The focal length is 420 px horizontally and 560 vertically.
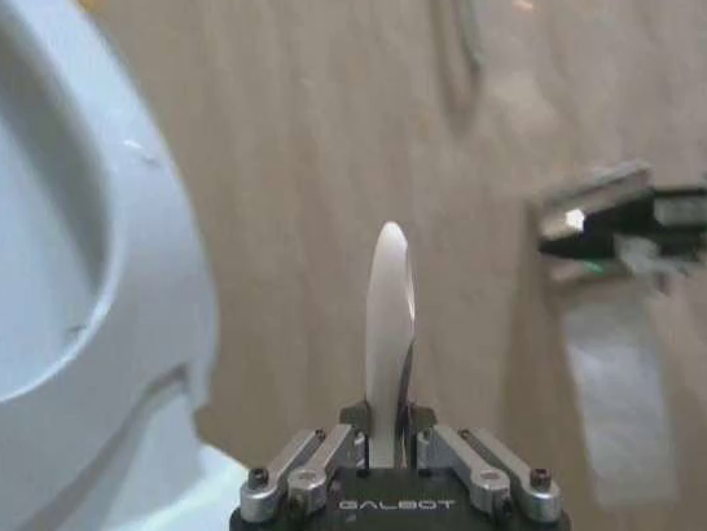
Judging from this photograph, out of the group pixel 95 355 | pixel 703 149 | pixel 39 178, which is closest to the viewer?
pixel 95 355

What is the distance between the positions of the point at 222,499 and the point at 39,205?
23.1 centimetres

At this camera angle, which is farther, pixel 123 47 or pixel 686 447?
pixel 123 47

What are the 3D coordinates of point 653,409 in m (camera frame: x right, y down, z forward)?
(0.425, 0.154, 0.573)

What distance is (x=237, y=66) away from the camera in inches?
27.64

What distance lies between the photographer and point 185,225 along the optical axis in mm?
397

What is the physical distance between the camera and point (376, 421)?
201 mm

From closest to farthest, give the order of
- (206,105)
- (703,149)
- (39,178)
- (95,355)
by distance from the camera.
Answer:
(95,355)
(39,178)
(703,149)
(206,105)

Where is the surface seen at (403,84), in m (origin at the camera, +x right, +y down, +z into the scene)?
(0.074, -0.201, 0.635)

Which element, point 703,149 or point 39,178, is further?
point 703,149

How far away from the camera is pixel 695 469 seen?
1.857 ft

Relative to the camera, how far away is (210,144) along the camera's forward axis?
725 mm

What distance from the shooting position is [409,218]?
2.122ft

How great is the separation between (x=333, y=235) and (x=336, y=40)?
0.731 feet

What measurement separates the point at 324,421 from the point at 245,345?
0.170 metres

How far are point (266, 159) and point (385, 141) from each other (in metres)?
0.199

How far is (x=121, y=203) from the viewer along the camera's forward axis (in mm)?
337

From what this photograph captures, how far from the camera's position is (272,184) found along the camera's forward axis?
2.301 ft

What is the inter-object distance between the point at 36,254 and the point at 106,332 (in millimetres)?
89

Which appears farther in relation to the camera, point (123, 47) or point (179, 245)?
point (123, 47)

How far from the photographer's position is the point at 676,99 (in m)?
0.544

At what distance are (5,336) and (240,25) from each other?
524mm

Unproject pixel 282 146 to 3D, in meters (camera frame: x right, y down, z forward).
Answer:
(-0.115, -0.142, 0.692)
